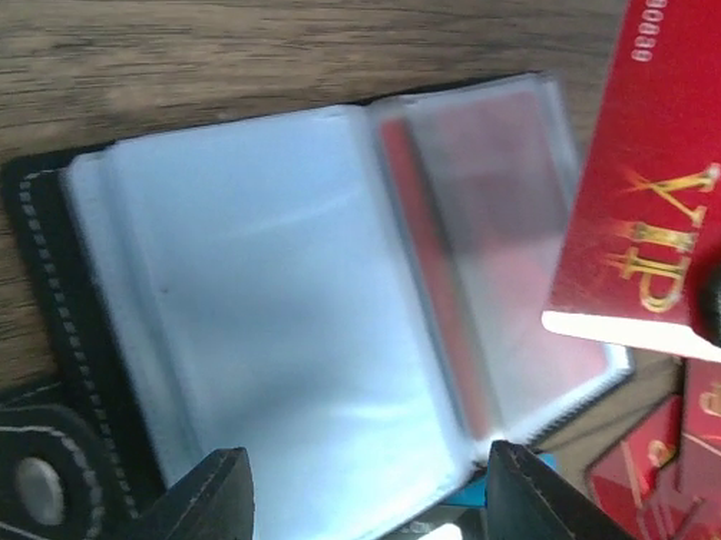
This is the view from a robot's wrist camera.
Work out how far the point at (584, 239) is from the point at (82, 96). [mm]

106 mm.

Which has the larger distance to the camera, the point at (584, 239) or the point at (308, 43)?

The point at (308, 43).

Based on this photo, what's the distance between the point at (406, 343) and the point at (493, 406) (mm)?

32 mm.

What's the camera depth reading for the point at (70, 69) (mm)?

116 mm.

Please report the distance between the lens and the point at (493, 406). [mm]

144 mm.

